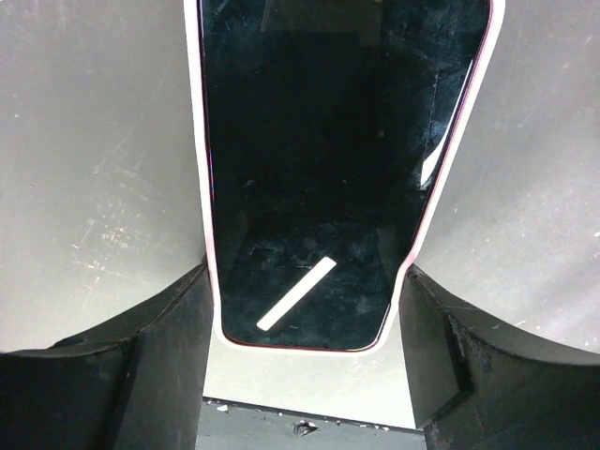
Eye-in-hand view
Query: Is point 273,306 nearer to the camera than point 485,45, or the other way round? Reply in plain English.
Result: Point 485,45 is nearer.
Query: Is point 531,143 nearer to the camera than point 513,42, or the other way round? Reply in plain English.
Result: Point 513,42 is nearer.
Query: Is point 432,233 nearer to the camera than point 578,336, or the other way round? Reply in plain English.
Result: Point 432,233 is nearer.
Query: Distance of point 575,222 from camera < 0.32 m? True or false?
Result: true
